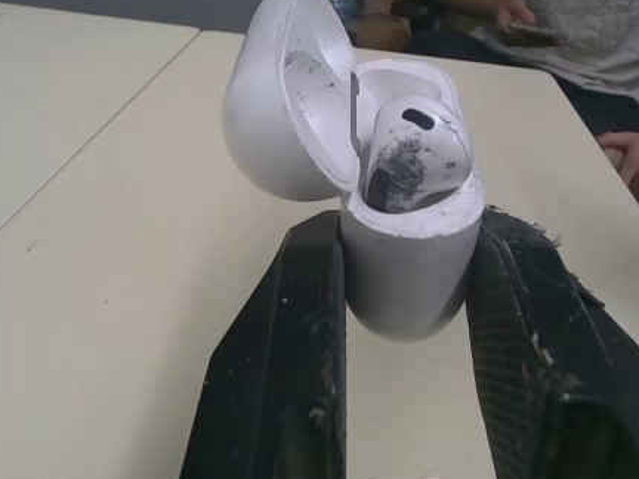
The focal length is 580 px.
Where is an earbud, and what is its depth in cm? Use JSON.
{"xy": [420, 150], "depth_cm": 7.6}
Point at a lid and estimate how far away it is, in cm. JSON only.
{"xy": [289, 114], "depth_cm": 7.2}
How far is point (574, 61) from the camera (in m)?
0.978
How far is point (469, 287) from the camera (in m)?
0.086
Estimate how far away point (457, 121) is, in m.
0.079
